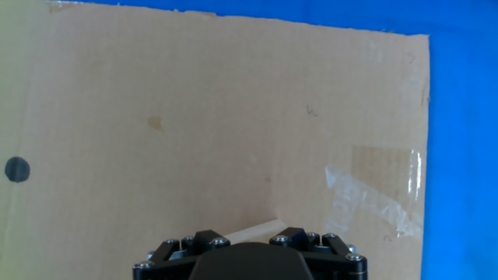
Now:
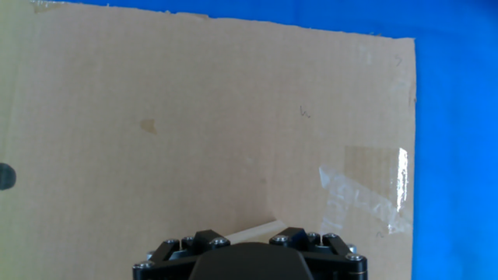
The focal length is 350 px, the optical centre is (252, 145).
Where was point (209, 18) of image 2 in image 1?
[217, 16]
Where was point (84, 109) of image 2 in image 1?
[94, 106]
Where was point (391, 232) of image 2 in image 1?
[399, 235]
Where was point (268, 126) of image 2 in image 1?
[274, 125]
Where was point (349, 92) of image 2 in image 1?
[359, 91]
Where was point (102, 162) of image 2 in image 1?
[110, 159]
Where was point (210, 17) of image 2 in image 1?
[218, 15]
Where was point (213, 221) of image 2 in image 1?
[216, 220]
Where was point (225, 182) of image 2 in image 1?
[229, 180]
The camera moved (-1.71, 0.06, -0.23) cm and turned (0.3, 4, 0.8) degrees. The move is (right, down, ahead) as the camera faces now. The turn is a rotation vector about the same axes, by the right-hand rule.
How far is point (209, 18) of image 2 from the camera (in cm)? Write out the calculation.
Same point in image 1: (217, 16)
Lens distortion: small
Without the rotation = (217, 16) rotated by (-0.3, -4, -0.8) degrees = (190, 18)
Disparity in x = 190 − 209 = -19 px
Pixels from centre = 190 − 252 = -62 px
Depth = (focal length × move right − pixels from centre × move ahead) ÷ disparity = (350 × (-1.71) − (-62) × (-0.23)) ÷ (-19) = (-598.5 − 14.26) ÷ (-19) = -612.76 ÷ (-19) = 32.3 cm
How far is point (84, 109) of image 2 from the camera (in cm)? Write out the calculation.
Same point in image 1: (94, 106)
Lens distortion: small
Without the rotation = (94, 106) rotated by (-0.3, -4, -0.8) degrees = (63, 109)
Disparity in x = 63 − 84 = -21 px
Pixels from centre = 63 − 252 = -189 px
Depth = (focal length × move right − pixels from centre × move ahead) ÷ disparity = (350 × (-1.71) − (-189) × (-0.23)) ÷ (-21) = (-598.5 − 43.47) ÷ (-21) = -641.97 ÷ (-21) = 30.6 cm
